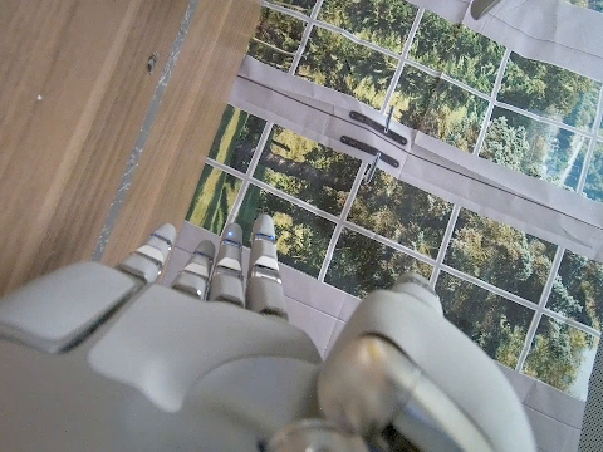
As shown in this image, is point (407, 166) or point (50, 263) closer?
point (50, 263)

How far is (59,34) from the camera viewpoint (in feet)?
0.457

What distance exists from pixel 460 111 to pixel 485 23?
192 mm

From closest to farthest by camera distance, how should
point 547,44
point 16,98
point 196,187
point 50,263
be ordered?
point 16,98, point 50,263, point 196,187, point 547,44

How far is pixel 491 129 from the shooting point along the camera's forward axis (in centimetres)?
61.2

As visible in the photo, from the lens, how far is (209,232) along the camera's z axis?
514mm

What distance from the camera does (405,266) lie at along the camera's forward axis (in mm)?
563

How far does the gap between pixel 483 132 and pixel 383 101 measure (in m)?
0.207

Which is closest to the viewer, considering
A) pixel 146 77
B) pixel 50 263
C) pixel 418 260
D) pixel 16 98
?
pixel 16 98

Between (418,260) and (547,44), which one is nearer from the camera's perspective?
(418,260)

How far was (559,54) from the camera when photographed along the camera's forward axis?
2.136 feet

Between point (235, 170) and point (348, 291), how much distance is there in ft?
1.025

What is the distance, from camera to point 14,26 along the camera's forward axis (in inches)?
4.56

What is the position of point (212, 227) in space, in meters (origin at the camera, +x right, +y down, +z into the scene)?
(-0.171, 0.004, 0.516)

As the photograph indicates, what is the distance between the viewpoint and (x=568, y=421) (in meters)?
0.568

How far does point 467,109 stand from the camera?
24.04 inches

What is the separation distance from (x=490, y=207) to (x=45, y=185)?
2.222 feet

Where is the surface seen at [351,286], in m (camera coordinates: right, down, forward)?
(0.094, 0.111, 0.560)

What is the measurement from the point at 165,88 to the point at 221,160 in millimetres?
261

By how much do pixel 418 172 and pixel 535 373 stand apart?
410 millimetres

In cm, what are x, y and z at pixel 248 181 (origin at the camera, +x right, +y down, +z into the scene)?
(-10.7, -8.0, 53.9)

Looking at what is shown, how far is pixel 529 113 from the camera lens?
0.624 m
